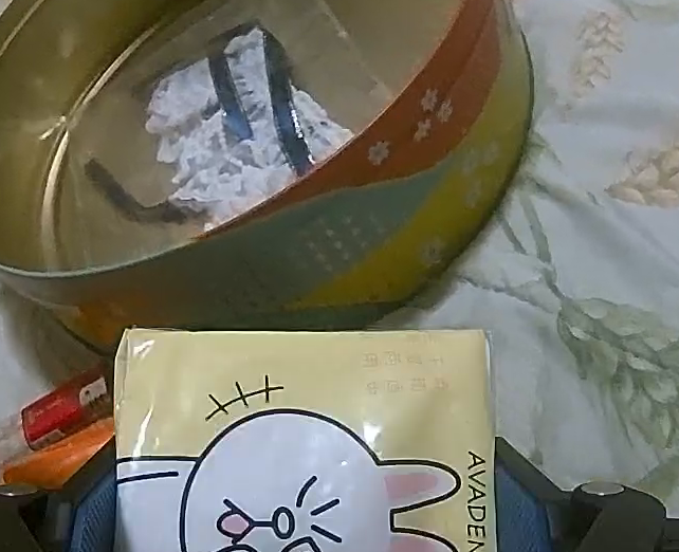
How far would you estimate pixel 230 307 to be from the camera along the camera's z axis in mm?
224

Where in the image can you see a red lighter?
(41, 431)

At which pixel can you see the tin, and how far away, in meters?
(230, 93), 0.313 meters

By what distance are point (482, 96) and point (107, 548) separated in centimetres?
17.5

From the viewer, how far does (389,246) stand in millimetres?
232

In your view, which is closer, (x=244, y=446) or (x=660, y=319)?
(x=244, y=446)

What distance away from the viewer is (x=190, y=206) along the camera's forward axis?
29.1 centimetres

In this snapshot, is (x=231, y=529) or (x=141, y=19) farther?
(x=141, y=19)

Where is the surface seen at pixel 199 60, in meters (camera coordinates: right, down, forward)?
(-0.062, -0.098, 0.332)

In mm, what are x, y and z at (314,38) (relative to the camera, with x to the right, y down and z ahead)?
(-10, -101, 313)

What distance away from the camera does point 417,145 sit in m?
0.216

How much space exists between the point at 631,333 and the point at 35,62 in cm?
28.2

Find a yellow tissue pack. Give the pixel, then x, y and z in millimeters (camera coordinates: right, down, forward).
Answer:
[307, 460], at (-5, 29, 116)

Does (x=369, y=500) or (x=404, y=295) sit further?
(x=404, y=295)

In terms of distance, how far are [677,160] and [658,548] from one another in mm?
187

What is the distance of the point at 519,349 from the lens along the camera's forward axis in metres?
0.229

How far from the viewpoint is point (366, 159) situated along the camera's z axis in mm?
208

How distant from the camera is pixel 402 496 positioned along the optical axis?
115 mm

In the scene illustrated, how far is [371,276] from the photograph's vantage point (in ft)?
0.775
